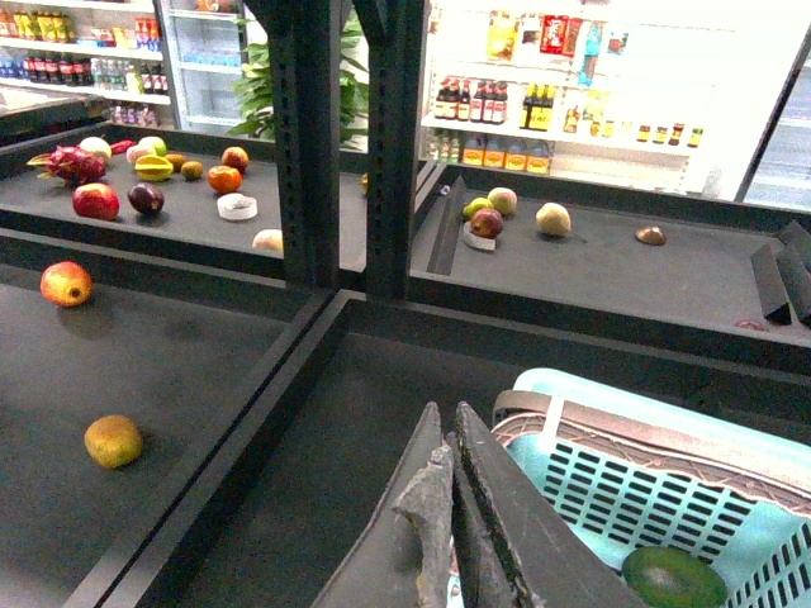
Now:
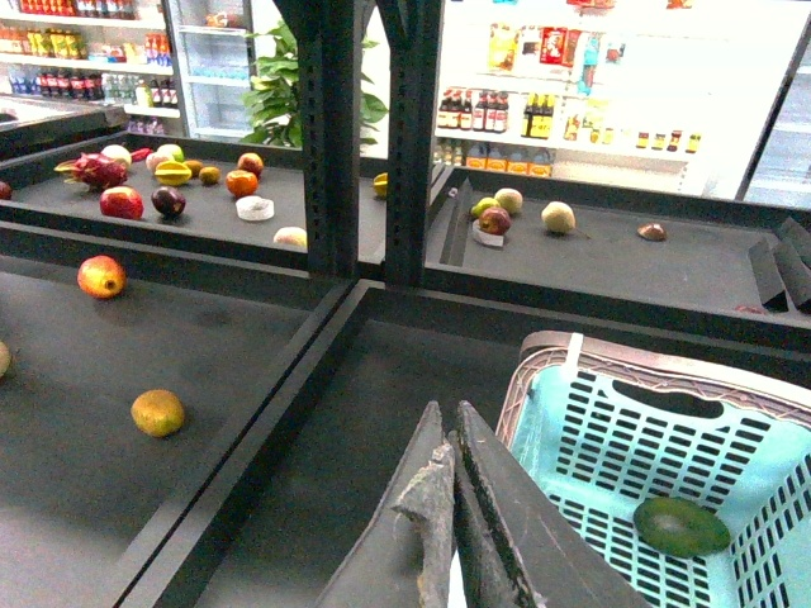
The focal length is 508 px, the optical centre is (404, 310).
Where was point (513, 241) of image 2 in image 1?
[506, 244]
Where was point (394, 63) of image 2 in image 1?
[373, 62]
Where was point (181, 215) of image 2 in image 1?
[160, 214]
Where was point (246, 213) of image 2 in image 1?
[227, 212]
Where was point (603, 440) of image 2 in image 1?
[591, 481]
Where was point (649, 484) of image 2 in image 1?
[640, 530]
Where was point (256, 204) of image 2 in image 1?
[238, 202]
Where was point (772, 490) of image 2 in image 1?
[775, 546]
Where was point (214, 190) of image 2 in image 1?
[196, 186]
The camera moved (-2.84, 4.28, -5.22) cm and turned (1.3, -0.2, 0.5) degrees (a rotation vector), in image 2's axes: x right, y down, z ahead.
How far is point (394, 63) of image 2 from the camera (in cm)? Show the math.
Match in image 1: (373, 62)
Lens distortion: small
Corrected for the turn = (373, 62) rotated by (-1.3, 0.2, -0.5) degrees = (373, 76)
Shift in x = 373 − 394 = -21 px
Pixels from centre = 373 − 404 = -31 px
Depth = (focal length × move right − pixels from centre × move ahead) ÷ shift = (508 × (-2.84) − (-31) × (-5.22)) ÷ (-21) = (-1442.72 − 161.82) ÷ (-21) = -1604.54 ÷ (-21) = 76.4 cm
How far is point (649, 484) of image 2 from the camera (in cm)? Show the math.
Match in image 1: (640, 530)
Lens distortion: small
Corrected for the turn = (640, 530) rotated by (-1.3, 0.2, -0.5) degrees = (647, 542)
Shift in y = 542 − 484 = 58 px
Pixels from centre = 542 − 310 = 232 px
Depth = (focal length × move down − pixels from centre × move ahead) ÷ shift = (508 × 4.28 − 232 × (-5.22)) ÷ 58 = (2174.24 − (-1211.04)) ÷ 58 = 3385.28 ÷ 58 = 58.4 cm
